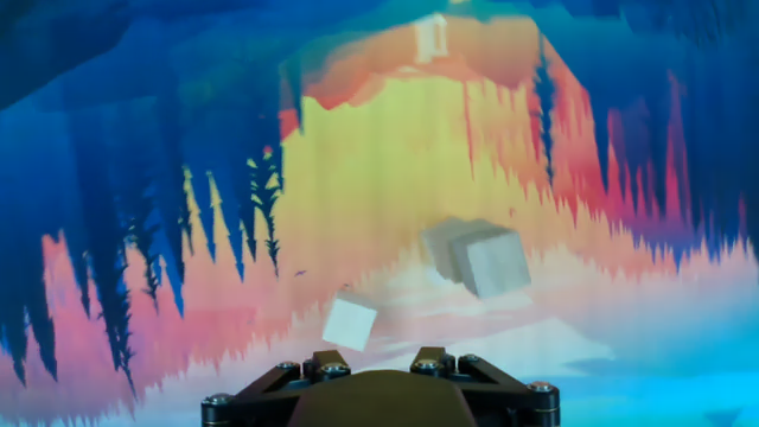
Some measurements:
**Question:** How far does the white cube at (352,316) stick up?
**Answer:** 1.2 in

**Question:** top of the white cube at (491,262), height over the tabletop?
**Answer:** 4.7 in

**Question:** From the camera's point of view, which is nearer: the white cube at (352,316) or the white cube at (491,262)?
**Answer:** the white cube at (491,262)

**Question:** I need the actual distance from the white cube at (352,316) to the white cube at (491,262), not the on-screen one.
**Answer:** 4.8 in

